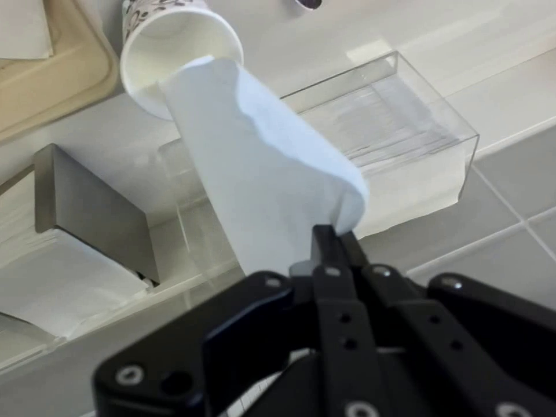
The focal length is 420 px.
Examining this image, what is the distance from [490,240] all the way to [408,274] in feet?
0.330

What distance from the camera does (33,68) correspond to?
365 millimetres

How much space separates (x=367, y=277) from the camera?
0.413ft

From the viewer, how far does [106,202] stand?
0.476 meters

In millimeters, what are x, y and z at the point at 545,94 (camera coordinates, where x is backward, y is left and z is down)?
(-582, -350, -150)

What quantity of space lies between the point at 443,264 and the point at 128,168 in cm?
38.0

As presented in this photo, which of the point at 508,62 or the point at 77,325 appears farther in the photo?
the point at 508,62

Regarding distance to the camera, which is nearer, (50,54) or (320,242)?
(320,242)

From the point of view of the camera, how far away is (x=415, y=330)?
0.095 meters

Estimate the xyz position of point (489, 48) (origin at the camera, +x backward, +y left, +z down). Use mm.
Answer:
(-560, -268, -204)

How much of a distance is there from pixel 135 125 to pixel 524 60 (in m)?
0.526

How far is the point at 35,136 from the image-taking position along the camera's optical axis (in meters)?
0.417

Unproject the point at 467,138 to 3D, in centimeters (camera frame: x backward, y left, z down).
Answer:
(-42.5, -18.3, -6.8)

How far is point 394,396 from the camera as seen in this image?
83mm

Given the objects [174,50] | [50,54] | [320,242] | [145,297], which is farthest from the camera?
[145,297]

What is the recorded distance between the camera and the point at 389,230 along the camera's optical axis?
0.523 m

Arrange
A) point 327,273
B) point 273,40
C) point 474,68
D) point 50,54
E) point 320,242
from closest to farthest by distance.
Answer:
point 327,273 → point 320,242 → point 50,54 → point 273,40 → point 474,68

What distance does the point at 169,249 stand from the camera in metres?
0.546

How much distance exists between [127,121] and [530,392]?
0.439 metres

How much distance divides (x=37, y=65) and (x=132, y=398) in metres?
0.378

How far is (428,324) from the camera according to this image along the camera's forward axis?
0.097m

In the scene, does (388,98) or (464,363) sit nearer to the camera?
(464,363)

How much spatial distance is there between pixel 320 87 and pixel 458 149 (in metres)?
0.170
